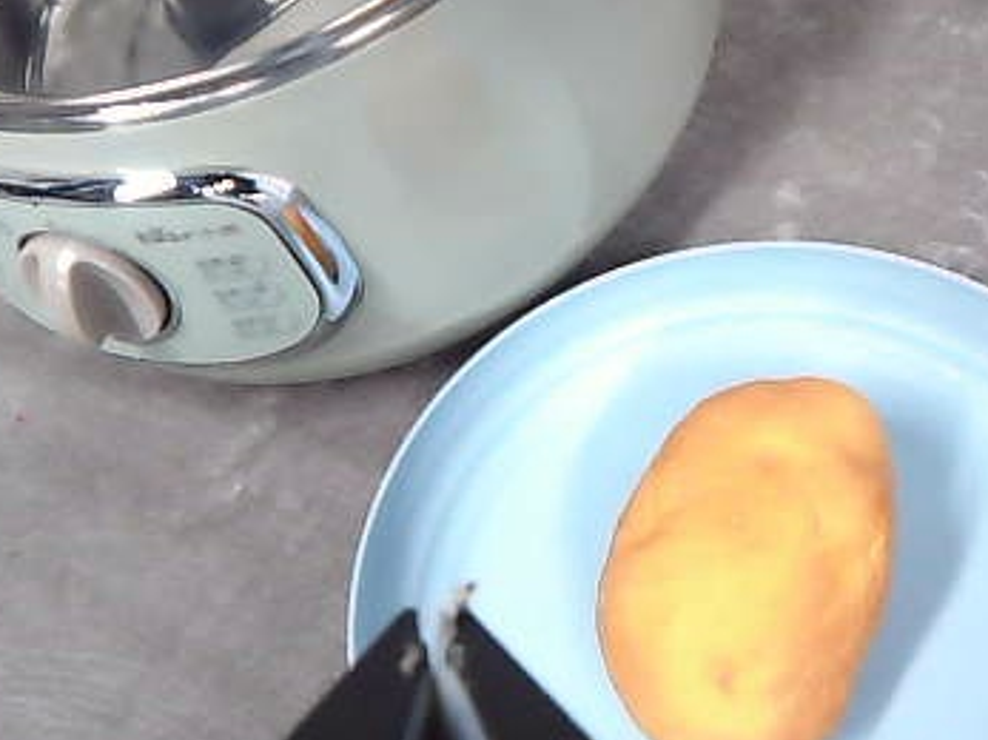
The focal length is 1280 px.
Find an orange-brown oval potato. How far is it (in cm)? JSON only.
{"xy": [750, 556], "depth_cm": 27.4}
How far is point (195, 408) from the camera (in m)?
0.407
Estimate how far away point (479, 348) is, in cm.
35.7
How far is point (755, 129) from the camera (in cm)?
40.2
